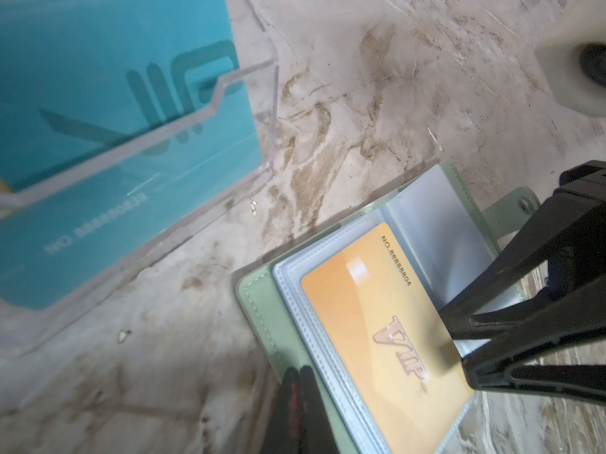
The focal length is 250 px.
Ranking point (269, 188) and point (141, 24) by depth, the farther comes out as point (269, 188).
Point (205, 400) lies at a distance from the golden yellow credit card near (372, 333) of about 2.7 inches.
The distance between the camera and point (117, 223) comes out to 3.0 inches.
When point (452, 289) and the golden yellow credit card near (372, 333) are compared by distance to the camera, the closer is the golden yellow credit card near (372, 333).
Weighing point (494, 15) against point (205, 400) for camera distance, the nearer is point (205, 400).
In the real scene, point (141, 24) and point (117, 223) are separated by 1.9 inches, point to point.
In the real scene, point (35, 417) and point (269, 188) are separated by 4.0 inches, point to point.
